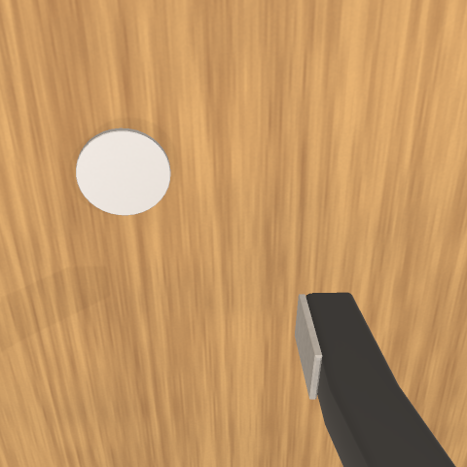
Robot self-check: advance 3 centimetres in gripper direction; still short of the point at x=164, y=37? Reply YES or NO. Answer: YES
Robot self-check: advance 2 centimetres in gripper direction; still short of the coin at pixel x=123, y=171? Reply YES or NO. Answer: YES
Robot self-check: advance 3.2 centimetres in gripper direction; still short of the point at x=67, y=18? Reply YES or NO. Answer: YES
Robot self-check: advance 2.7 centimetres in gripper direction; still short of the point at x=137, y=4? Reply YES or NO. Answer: YES
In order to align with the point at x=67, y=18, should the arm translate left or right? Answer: left
